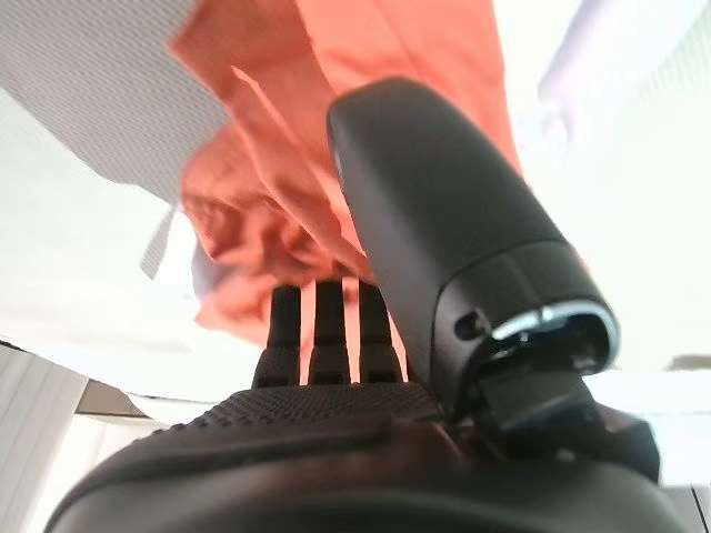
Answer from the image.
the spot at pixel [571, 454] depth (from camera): 4.8 centimeters
